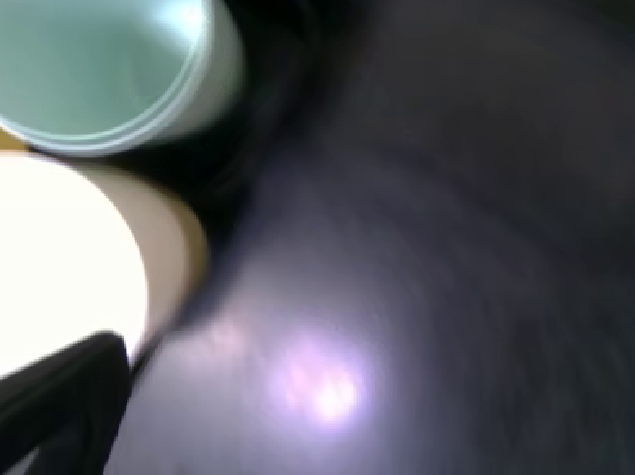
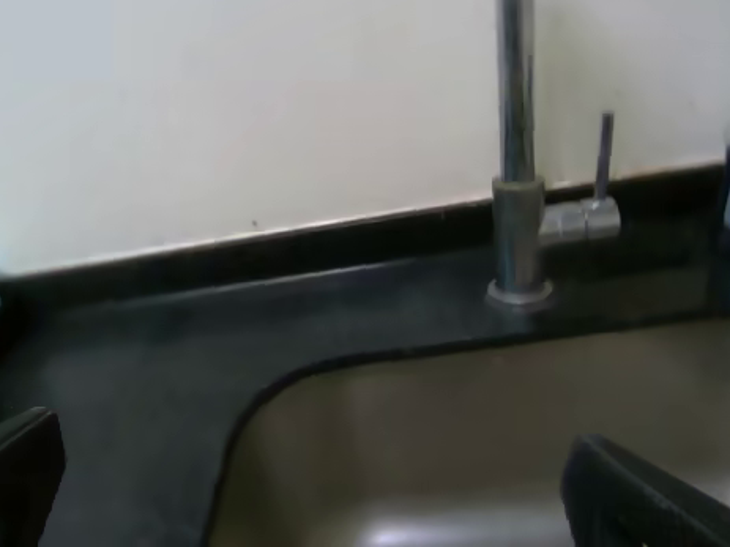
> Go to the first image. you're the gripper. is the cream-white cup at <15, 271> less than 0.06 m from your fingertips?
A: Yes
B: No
B
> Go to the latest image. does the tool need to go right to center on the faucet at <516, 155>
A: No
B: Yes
B
